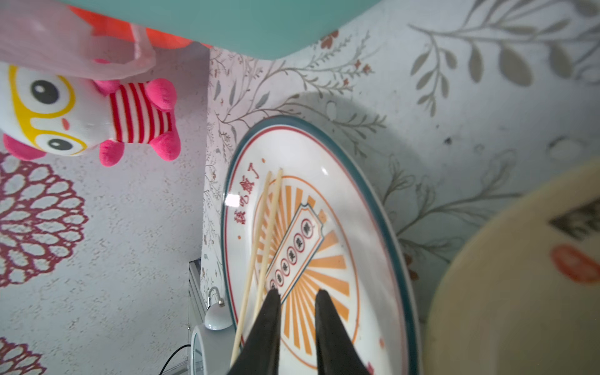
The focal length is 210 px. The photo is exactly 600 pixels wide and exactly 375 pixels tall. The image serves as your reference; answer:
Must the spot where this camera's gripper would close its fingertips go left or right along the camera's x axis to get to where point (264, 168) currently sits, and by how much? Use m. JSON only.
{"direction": "left", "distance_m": 0.029}

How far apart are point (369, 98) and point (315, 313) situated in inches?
3.94

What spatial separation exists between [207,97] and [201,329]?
13.00 inches

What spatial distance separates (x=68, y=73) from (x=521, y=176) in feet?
0.710

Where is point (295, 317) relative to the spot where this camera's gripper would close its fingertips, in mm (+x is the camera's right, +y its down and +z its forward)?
(-2, 43, 62)

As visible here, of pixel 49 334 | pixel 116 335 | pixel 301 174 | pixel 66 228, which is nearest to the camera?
pixel 301 174

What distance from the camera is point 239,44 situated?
0.138 meters

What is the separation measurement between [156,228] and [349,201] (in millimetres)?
469

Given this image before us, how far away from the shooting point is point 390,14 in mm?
99

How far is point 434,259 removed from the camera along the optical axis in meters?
0.086

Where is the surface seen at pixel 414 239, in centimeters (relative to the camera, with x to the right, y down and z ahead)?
(5.1, 2.3, 9.2)

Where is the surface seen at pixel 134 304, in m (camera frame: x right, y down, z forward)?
(-0.352, 0.242, 0.451)

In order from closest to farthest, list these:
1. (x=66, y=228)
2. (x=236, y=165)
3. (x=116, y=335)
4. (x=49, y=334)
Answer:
1. (x=236, y=165)
2. (x=66, y=228)
3. (x=49, y=334)
4. (x=116, y=335)

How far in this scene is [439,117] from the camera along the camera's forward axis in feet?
0.278

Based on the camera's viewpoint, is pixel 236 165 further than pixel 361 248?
Yes

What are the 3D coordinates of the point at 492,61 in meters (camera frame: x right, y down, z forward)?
(0.067, -0.039, 0.072)

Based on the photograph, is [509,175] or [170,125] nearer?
[509,175]

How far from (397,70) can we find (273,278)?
0.539 ft

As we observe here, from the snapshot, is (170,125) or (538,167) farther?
(170,125)

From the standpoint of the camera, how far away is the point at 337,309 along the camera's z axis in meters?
0.123

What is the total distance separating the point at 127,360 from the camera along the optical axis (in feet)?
1.554

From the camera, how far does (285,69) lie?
167 millimetres

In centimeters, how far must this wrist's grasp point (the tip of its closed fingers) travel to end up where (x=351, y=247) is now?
3.8

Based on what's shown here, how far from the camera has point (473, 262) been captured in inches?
2.51

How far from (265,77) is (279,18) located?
86 millimetres

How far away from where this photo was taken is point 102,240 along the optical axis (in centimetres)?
38.7

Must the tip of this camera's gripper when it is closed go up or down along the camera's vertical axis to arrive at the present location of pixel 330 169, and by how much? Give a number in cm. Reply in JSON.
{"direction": "up", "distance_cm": 5.8}
